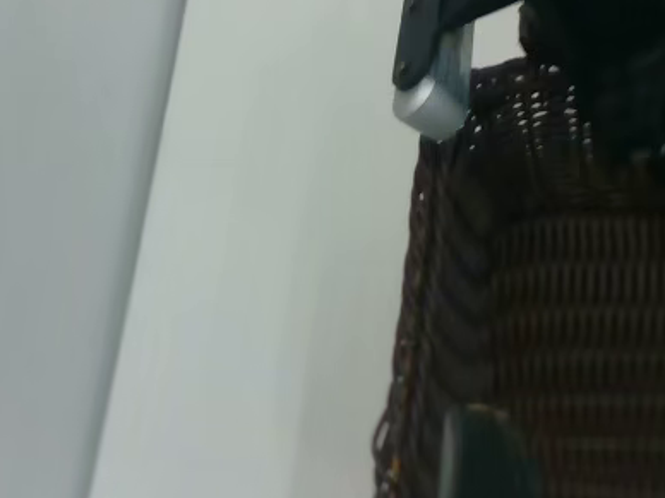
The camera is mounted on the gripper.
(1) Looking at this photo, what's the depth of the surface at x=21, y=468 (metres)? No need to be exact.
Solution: Approximately 0.66 metres.
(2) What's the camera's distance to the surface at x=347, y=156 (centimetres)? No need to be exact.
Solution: Approximately 67 centimetres.
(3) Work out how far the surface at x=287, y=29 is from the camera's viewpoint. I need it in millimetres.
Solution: Approximately 715 millimetres.
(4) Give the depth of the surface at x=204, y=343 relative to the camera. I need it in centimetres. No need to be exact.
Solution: Approximately 68 centimetres.
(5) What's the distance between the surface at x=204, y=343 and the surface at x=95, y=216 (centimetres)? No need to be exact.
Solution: Approximately 11 centimetres.
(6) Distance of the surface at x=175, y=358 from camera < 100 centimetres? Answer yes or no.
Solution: Yes.
